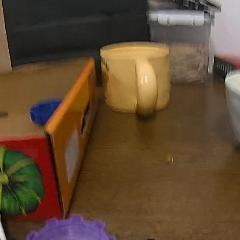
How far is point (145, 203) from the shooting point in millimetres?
208

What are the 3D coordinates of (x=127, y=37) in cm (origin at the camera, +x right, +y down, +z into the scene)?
(1.5, -13.9, 46.5)

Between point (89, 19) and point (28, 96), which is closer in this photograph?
point (28, 96)

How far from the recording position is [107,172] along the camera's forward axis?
25.0 cm

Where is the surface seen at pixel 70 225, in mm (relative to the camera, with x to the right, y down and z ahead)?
(-29, 62, 158)

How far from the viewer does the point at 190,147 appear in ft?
0.933

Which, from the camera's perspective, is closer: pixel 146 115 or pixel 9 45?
pixel 146 115

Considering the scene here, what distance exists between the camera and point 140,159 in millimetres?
267

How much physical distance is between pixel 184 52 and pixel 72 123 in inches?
12.72

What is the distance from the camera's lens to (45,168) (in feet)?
0.566

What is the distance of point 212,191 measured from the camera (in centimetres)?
21.8

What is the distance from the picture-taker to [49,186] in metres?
0.178

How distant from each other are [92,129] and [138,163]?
0.303 ft

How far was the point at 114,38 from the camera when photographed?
469 mm

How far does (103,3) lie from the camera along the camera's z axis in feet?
1.470

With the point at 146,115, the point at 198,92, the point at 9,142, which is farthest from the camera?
the point at 198,92

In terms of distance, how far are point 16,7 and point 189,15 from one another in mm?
301

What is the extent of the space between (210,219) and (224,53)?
463 mm

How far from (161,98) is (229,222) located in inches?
8.57

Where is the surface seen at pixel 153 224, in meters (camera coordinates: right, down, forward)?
(0.024, 0.072, 0.187)

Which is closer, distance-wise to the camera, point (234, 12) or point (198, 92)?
point (198, 92)

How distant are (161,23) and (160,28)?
0.014 m

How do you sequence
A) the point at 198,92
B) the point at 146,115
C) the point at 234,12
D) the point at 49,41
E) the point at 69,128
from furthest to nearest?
the point at 234,12 > the point at 49,41 > the point at 198,92 > the point at 146,115 > the point at 69,128
